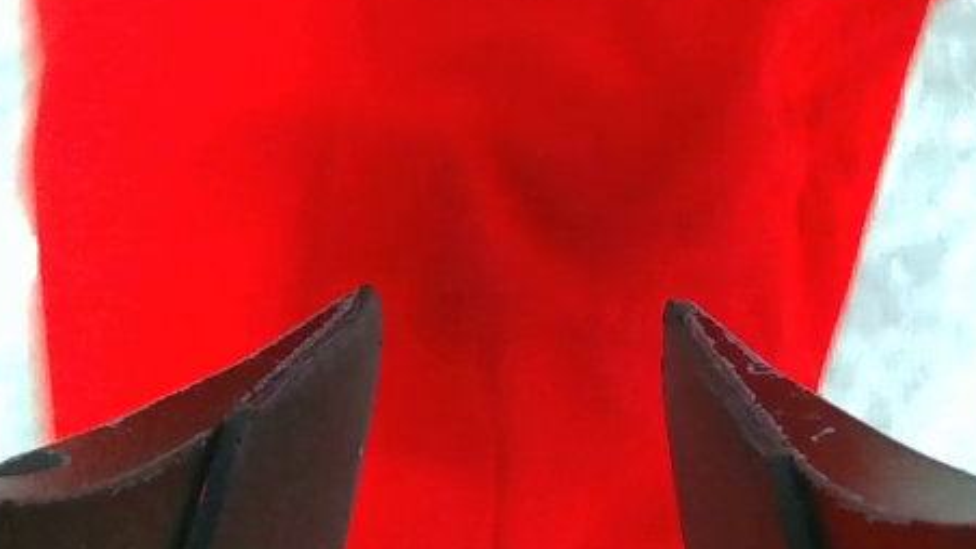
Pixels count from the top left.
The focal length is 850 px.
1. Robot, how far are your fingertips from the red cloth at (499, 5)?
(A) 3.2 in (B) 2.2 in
(A) 3.2 in
